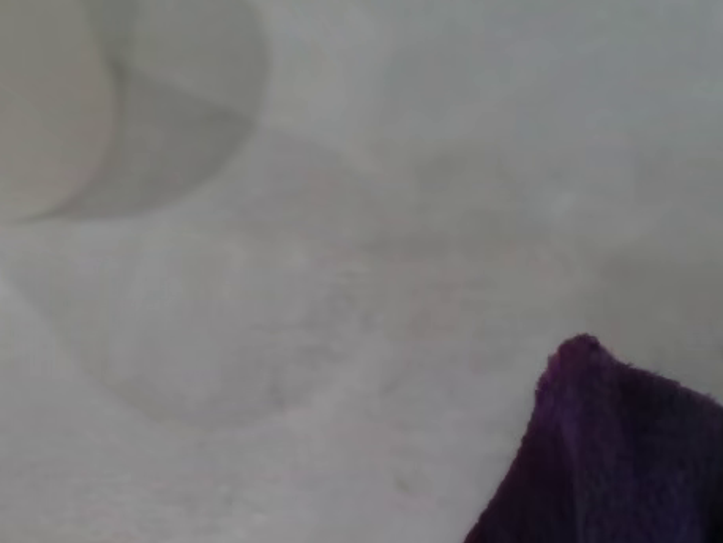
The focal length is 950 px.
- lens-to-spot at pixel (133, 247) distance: 0.217 metres.
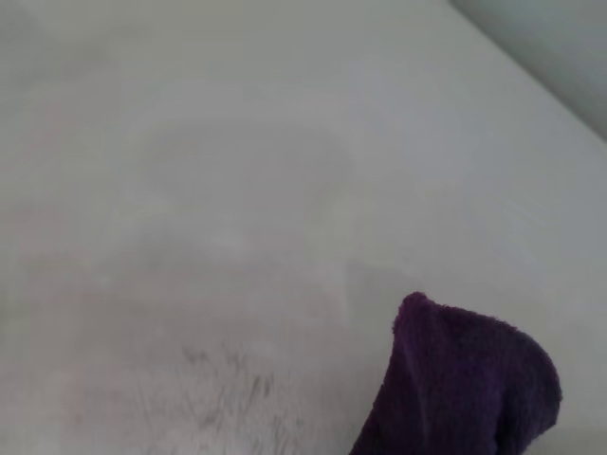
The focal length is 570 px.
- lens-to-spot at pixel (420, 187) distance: 0.301 metres.
